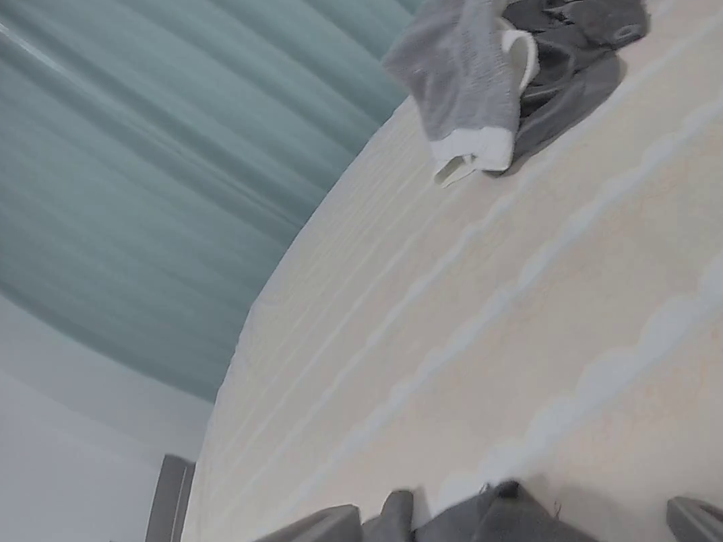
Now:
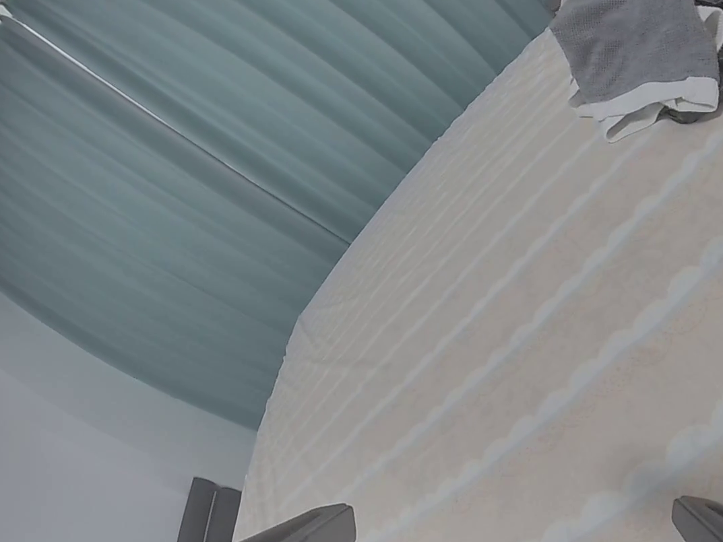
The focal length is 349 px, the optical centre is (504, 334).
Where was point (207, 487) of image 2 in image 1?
[178, 464]
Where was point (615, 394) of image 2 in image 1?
[340, 482]
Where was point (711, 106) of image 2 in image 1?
[502, 164]
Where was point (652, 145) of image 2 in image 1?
[457, 202]
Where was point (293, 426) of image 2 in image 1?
[226, 421]
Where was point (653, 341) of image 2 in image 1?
[368, 444]
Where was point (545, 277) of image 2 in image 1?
[350, 341]
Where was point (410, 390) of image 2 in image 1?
[274, 419]
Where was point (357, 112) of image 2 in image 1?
[308, 98]
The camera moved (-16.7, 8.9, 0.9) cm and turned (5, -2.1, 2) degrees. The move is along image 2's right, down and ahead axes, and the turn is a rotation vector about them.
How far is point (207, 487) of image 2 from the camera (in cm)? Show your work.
Match in image 1: (178, 464)
Lens distortion: too large to triangulate
Depth by eye ≈ 163.0 cm
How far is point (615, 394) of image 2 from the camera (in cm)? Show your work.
Match in image 1: (340, 482)
Lens distortion: too large to triangulate
Depth by eye ≈ 20.2 cm
